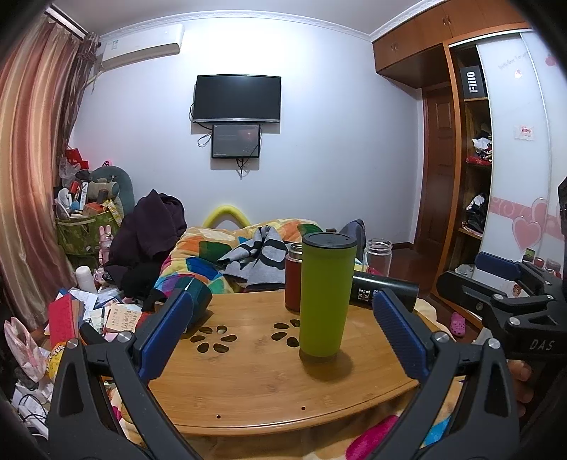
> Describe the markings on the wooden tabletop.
The tabletop has dark paw-print shapes on it.
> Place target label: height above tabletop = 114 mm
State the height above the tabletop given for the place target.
The place target's height above the tabletop is 114 mm.
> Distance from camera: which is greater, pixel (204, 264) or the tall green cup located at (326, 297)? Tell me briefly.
It's pixel (204, 264).
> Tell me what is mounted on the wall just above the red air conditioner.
The air conditioner is white, not red, and only the ceiling is above it.
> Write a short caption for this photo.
A robot gripper faces a wooden table holding a tall green cup in a cluttered bedroom.
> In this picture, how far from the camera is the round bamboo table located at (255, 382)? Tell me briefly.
232 mm.
